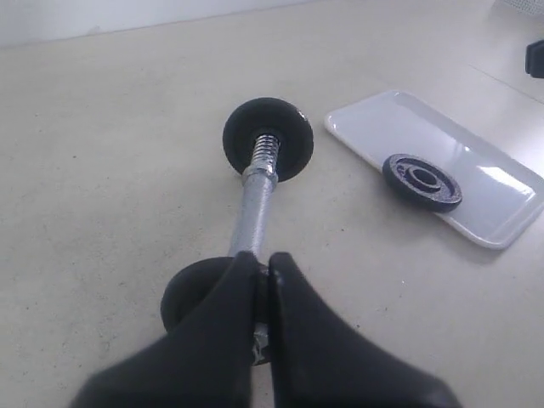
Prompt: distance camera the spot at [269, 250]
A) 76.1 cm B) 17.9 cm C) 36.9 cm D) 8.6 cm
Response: C) 36.9 cm

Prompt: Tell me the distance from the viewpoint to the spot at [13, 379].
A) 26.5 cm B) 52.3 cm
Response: A) 26.5 cm

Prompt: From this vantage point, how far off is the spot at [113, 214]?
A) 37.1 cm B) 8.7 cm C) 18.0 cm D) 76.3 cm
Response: A) 37.1 cm

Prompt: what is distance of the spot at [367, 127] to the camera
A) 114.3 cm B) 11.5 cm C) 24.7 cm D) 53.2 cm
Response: D) 53.2 cm

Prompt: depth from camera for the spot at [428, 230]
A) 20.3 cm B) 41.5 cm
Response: B) 41.5 cm

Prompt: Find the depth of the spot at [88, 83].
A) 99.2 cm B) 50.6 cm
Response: B) 50.6 cm

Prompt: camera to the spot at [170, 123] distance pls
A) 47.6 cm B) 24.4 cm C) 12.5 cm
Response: A) 47.6 cm

